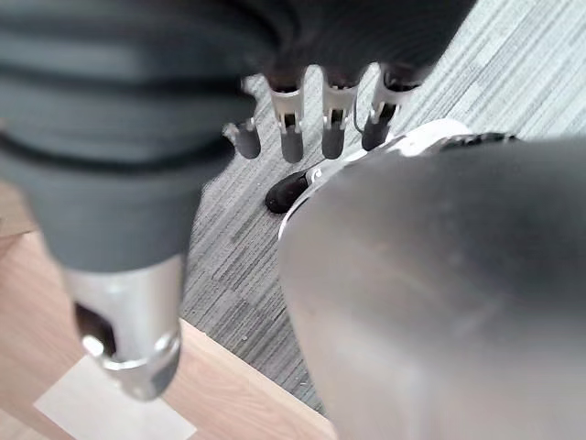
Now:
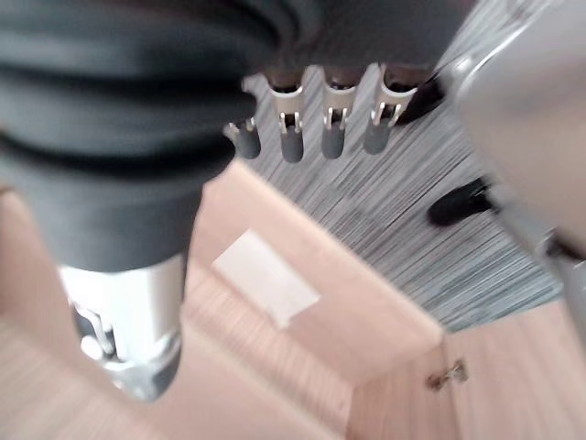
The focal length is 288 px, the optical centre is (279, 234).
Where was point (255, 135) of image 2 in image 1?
on the gripper
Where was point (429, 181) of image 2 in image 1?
hidden
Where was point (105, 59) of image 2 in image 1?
on the gripper
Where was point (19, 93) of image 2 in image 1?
on the gripper
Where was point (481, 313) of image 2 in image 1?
hidden
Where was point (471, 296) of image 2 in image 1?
hidden
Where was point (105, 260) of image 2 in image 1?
on the gripper
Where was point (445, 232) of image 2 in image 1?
hidden
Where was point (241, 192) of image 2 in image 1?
hidden
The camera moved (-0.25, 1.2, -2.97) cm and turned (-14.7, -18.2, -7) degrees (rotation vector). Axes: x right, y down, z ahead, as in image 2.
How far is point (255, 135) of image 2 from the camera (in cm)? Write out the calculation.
Match in image 1: it moves with the camera, so can't triangulate
Estimated depth ≈ 14.8 cm
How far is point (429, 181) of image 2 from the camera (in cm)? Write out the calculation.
Match in image 1: hidden, so can't triangulate
Estimated depth ≈ 62.8 cm
